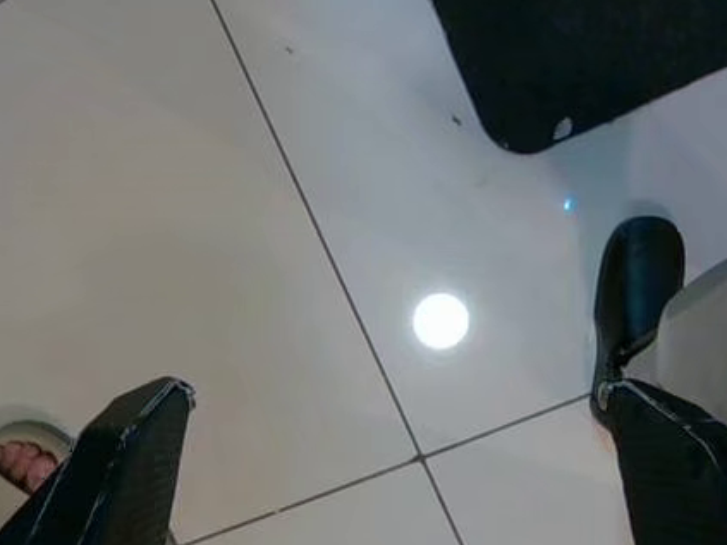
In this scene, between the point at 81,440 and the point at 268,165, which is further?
the point at 268,165

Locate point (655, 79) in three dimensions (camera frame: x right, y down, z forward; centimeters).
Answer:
(24.6, -16.2, 60.0)

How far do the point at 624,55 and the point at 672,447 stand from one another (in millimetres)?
573

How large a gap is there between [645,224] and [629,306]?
0.07 metres

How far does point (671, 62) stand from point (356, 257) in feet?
1.03

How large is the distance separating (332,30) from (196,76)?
0.439ft

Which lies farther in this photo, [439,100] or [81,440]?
[439,100]

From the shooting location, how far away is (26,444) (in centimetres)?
68.8

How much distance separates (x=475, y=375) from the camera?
0.66m

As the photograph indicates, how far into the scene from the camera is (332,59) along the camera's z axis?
0.64 meters

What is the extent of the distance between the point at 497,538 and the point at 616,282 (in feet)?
0.89

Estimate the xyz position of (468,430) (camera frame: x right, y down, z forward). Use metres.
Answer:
(0.100, 0.151, 0.663)

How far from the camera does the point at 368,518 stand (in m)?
0.68

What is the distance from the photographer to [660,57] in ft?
1.95

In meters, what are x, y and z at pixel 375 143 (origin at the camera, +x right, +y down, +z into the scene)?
(0.010, -0.116, 0.642)

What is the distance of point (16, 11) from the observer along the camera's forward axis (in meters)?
0.68

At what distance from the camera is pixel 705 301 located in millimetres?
362

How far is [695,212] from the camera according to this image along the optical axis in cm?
61.5

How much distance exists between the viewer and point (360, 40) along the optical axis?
63.3 cm

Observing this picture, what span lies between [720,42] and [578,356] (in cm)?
28.8

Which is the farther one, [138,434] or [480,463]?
[480,463]
